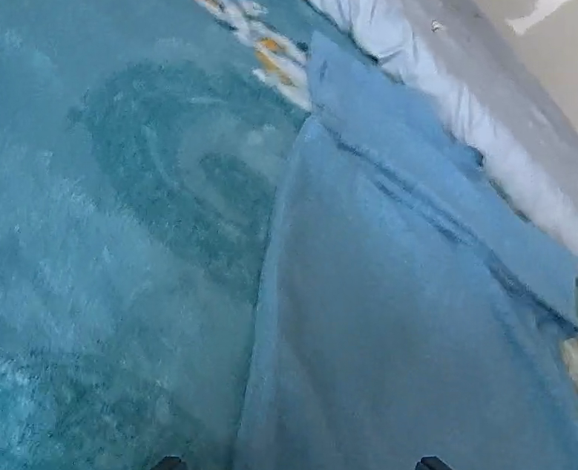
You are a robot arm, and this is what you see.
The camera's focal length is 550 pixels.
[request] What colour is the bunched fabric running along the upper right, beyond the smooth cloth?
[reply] The bunched fabric is white.
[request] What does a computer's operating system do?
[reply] It manages the computer's hardware and lets other programs run on it.
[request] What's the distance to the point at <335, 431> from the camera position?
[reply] 21.2 centimetres
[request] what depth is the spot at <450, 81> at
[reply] 56.3 centimetres
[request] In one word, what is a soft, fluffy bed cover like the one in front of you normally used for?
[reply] Warmth
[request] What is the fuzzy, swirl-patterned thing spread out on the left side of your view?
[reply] A plush blanket
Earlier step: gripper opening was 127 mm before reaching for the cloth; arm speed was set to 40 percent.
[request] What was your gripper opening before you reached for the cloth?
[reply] My gripper opening was 127 mm.
